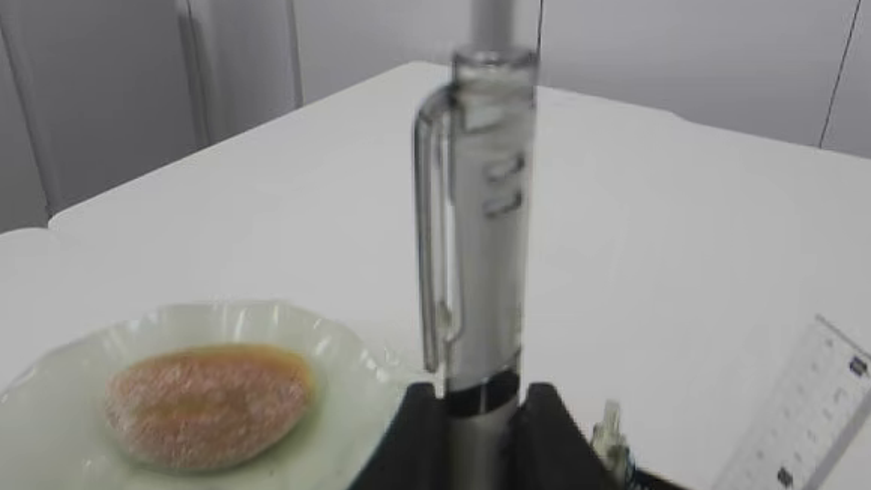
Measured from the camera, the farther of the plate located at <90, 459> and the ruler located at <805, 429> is the plate.
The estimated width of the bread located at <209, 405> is 0.072 m.
